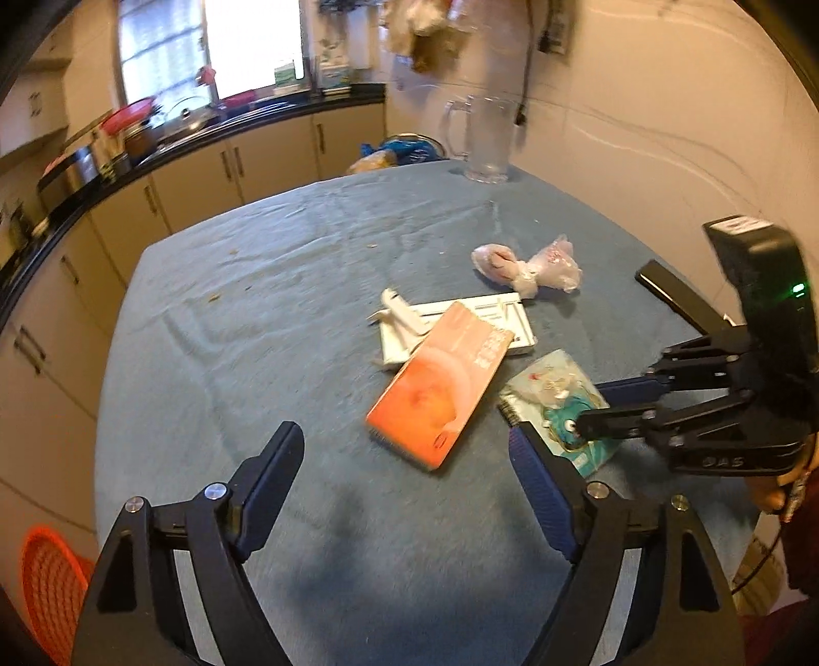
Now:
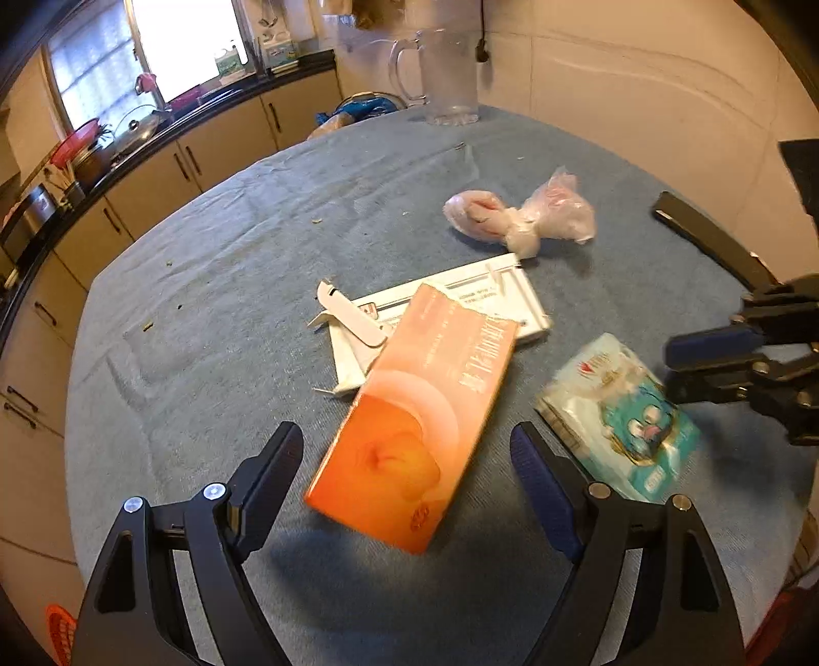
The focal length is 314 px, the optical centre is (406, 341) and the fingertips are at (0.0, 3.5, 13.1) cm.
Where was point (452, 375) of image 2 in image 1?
[470, 357]
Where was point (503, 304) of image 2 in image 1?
[505, 324]
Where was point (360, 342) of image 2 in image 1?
[409, 332]
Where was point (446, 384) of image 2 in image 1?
[465, 361]
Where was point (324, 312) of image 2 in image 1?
[381, 311]
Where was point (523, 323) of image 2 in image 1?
[517, 339]
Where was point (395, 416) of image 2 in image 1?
[432, 375]
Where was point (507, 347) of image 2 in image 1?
[505, 348]
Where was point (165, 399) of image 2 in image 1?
[230, 355]
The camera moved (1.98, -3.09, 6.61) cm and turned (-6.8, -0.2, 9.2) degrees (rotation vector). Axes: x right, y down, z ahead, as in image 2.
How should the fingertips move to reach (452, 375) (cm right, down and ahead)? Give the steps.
Same point in image 1: (470, 357)
Lens distortion: small
Without the rotation = (470, 357) rotated by (6.8, 0.2, -9.2) degrees = (470, 309)
Parallax in y = 309 - 375 = -66 px
Pixels from centre = 309 - 341 = -32 px
Depth = (focal length * move down - pixels from centre * move ahead) / parallax = (314 * (-3.09) - (-32) * 6.61) / (-66) = (-970.26 - (-211.52)) / (-66) = -758.74 / (-66) = 11.5 cm
Right of the camera = (x - centre x) * depth / focal length = (452 - 406) * 11.5 / 314 = 1.7 cm
Down from the camera = (y - centre y) * depth / focal length = (375 - 341) * 11.5 / 314 = 1.2 cm
From the fingertips = (right, down, depth) - fingertips = (1.7, 1.2, 11.5) - (0.0, 3.5, 13.1) = (1.7, -2.3, -1.6) cm
Between the fingers? no
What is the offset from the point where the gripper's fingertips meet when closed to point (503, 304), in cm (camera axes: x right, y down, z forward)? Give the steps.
Same point in image 1: (505, 324)
Lens distortion: small
Without the rotation = (505, 324) rotated by (6.8, 0.2, -9.2) degrees = (501, 270)
Parallax in y = 270 - 304 = -34 px
Pixels from centre = 270 - 341 = -71 px
Depth = (focal length * move down - pixels from centre * move ahead) / parallax = (314 * (-3.09) - (-71) * 6.61) / (-34) = (-970.26 - (-469.31)) / (-34) = -500.95 / (-34) = 14.7 cm
Right of the camera: about 4.7 cm
Down from the camera: about -1.8 cm
From the fingertips = (right, down, depth) - fingertips = (4.7, -1.8, 14.7) - (0.0, 3.5, 13.1) = (4.7, -5.3, 1.6) cm
Between the fingers? no
